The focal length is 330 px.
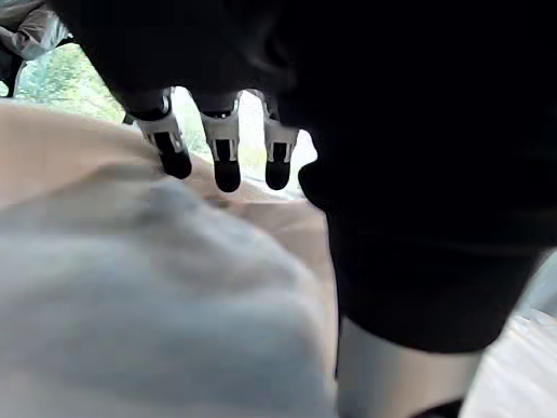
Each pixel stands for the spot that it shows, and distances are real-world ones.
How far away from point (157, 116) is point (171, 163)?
0.112ft

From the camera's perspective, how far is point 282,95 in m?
0.07

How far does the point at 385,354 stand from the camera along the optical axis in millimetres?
61

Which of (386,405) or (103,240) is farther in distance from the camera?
(103,240)

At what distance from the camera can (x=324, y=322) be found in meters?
0.11

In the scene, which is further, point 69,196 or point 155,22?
point 69,196

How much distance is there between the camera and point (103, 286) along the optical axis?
0.308ft

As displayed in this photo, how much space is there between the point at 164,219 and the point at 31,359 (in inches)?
2.73

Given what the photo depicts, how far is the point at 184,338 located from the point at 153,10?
0.08m

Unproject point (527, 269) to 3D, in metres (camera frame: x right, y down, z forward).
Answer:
(0.040, 0.010, 0.054)

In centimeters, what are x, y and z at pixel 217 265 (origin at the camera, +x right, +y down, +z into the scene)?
(-2.3, 2.1, 12.0)

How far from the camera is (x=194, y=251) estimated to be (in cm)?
12.3

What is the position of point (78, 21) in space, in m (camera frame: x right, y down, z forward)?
(-0.041, -0.038, 0.067)

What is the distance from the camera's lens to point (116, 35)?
0.228 feet

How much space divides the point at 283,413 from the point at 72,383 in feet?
0.16

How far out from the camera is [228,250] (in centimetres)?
12.8

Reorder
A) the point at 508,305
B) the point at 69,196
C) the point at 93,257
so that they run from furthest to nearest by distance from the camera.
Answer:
the point at 69,196, the point at 93,257, the point at 508,305

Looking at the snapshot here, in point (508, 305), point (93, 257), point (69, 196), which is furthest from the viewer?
point (69, 196)

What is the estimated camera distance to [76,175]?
13.4 centimetres

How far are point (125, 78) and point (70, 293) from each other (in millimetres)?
60

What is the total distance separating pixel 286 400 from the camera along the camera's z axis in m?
0.08

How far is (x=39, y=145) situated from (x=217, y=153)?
0.250 feet

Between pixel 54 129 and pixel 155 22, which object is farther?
pixel 54 129
